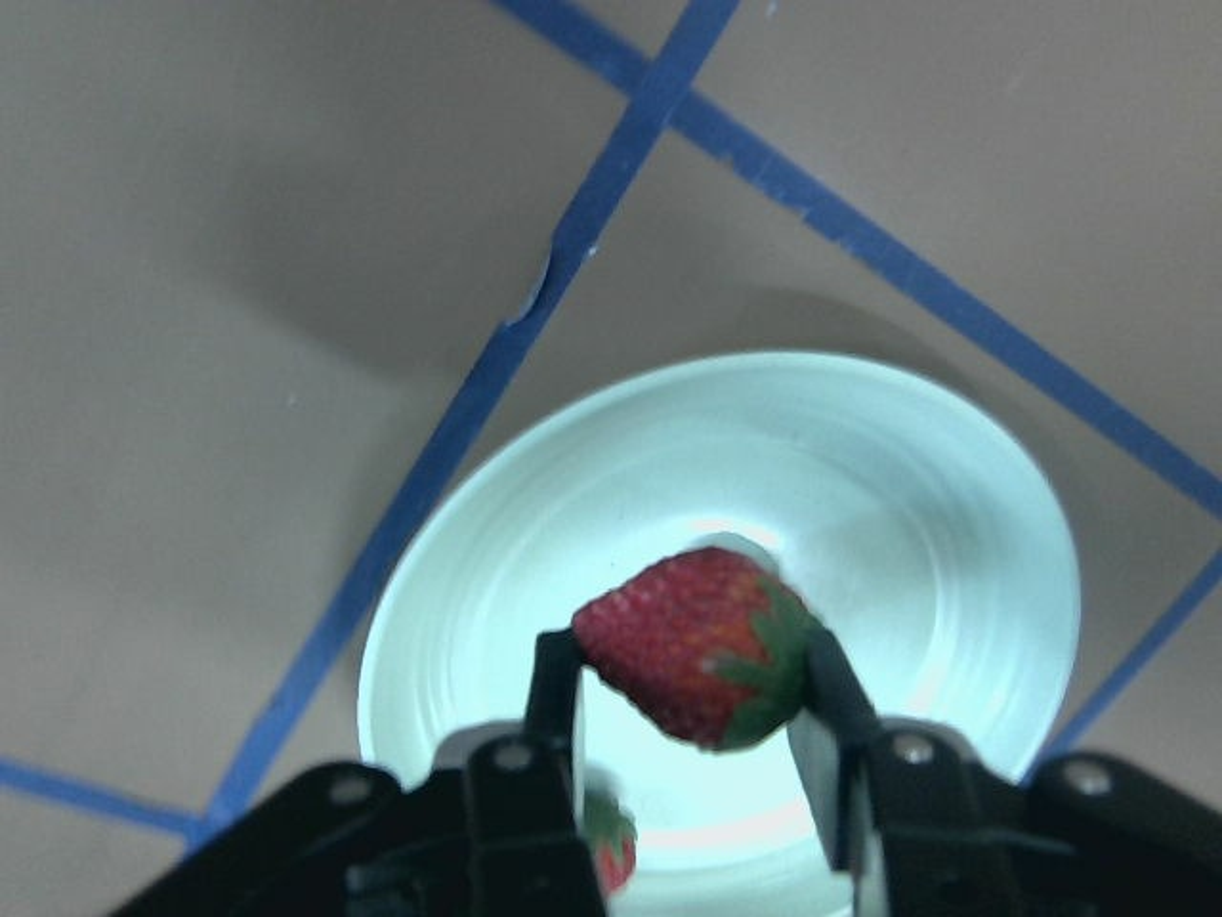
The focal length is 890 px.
[request] I'd like to know the width of the strawberry seen at (x=697, y=639). In cm, please. Return JSON.
[reply] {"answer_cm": 3.5}
